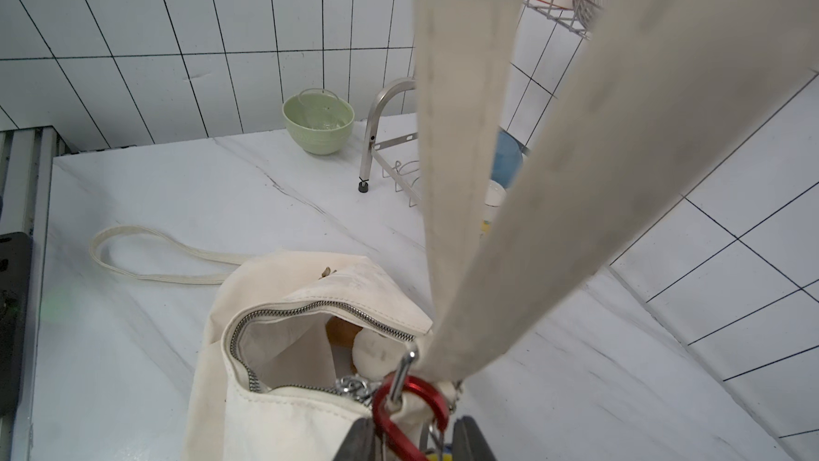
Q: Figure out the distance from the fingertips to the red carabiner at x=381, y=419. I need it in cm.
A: Approximately 1.1 centimetres.
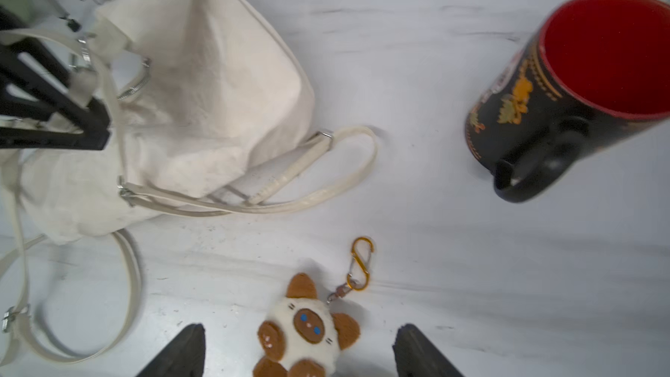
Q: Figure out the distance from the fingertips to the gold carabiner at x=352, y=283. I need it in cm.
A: Approximately 17.1 centimetres.
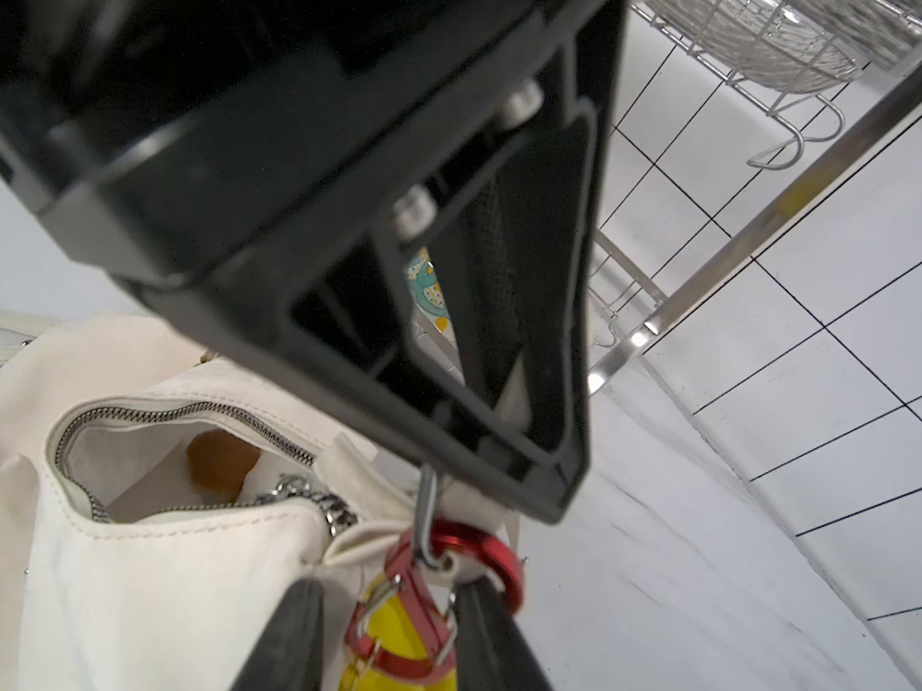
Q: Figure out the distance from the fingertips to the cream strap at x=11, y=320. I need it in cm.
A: Approximately 37.6 centimetres.
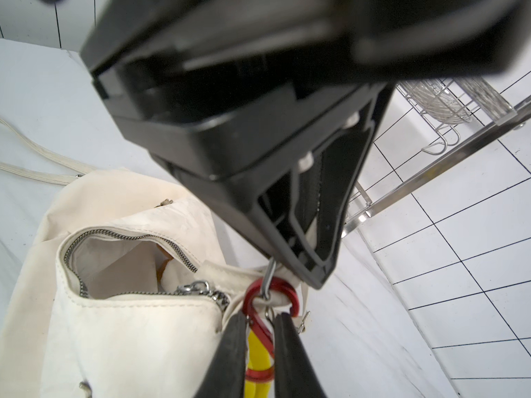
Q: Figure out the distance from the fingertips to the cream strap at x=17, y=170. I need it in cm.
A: Approximately 37.0 centimetres.
